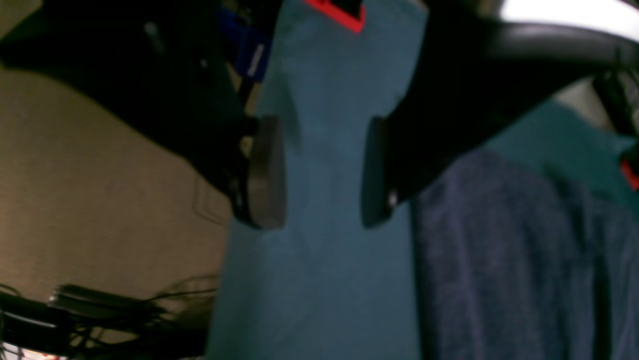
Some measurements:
[request] Depth-wise, how much farther is point column 571, row 134 than point column 467, row 303?
A: 111mm
B: 206mm
C: 60mm
D: 383mm
[reply] B
[request] Which of point column 91, row 172 and point column 288, row 80 is at the front, depth-wise?
A: point column 288, row 80
B: point column 91, row 172
[reply] A
[request] Which of these is closer to the viewer: point column 137, row 228 or point column 352, row 338?
A: point column 352, row 338
B: point column 137, row 228
[reply] A
[request] Camera distance of point column 201, row 256?
A: 300mm
B: 1399mm
C: 837mm
D: 501mm
[reply] C
